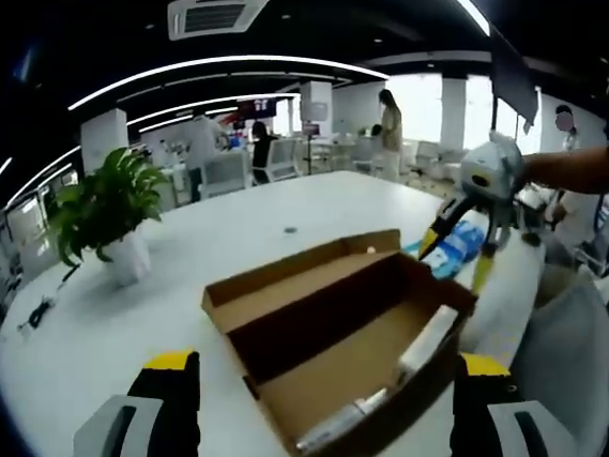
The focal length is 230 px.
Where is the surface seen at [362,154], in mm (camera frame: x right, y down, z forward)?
(864, -1153, 3294)

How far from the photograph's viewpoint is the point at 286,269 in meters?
0.422

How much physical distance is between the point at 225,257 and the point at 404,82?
543.4 cm

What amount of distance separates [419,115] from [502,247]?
5.082 m

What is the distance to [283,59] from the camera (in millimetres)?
3329

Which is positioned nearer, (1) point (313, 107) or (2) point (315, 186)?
(2) point (315, 186)

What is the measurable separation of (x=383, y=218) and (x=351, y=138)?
352.8 centimetres

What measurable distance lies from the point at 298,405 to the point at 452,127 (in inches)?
195.51

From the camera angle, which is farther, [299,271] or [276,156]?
[276,156]

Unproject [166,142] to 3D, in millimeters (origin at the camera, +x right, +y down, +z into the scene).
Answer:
(-3922, -2483, 5221)

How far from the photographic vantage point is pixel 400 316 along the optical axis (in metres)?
0.326

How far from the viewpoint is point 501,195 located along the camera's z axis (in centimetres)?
19.9

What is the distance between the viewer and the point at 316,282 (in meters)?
0.320

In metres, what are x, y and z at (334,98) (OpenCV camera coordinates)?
(0.769, -3.799, 5.807)

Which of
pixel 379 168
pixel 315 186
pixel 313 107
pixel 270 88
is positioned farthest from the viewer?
pixel 270 88

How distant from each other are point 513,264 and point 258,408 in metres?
0.658

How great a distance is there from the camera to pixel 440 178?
3.798 metres

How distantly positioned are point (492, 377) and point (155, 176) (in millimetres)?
726

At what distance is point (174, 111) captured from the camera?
5.059 m

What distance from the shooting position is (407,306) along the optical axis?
1.121 ft

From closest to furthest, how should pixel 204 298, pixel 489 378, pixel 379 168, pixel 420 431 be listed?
pixel 489 378 → pixel 420 431 → pixel 204 298 → pixel 379 168

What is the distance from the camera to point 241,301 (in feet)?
1.135

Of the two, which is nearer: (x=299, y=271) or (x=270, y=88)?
(x=299, y=271)
